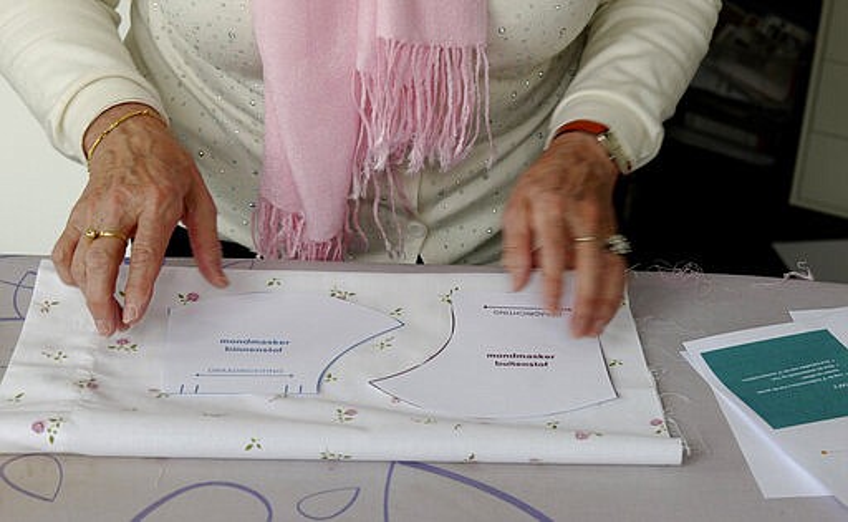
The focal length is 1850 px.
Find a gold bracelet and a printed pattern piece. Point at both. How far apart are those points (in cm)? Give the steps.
Gold bracelet: pixel (116, 125), depth ~ 139.2 cm
Printed pattern piece: pixel (505, 363), depth ~ 128.5 cm
Difference across the image ~ 33.6 cm
Depth difference = 139.2 - 128.5 = 10.7 cm
Distance = sqrt(difference across the image**2 + depth difference**2) = sqrt(33.6**2 + 10.7**2) = 35.3 cm
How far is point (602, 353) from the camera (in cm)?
131.0
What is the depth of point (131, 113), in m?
1.400
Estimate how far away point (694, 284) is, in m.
1.413
